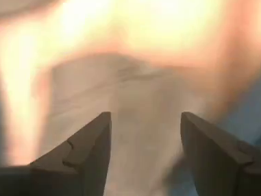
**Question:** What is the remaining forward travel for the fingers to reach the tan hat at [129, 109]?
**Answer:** About 12.7 cm.

